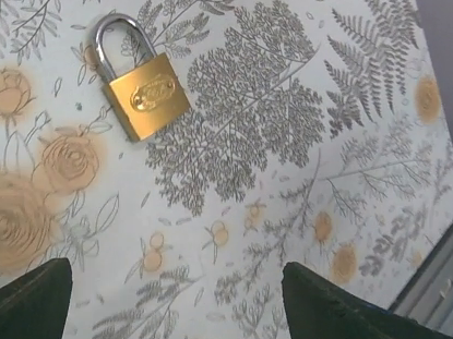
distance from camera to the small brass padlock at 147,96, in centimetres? 21 centimetres
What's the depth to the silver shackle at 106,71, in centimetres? 21 centimetres
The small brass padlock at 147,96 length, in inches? 2 inches
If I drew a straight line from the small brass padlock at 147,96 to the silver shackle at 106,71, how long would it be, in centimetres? 2 centimetres
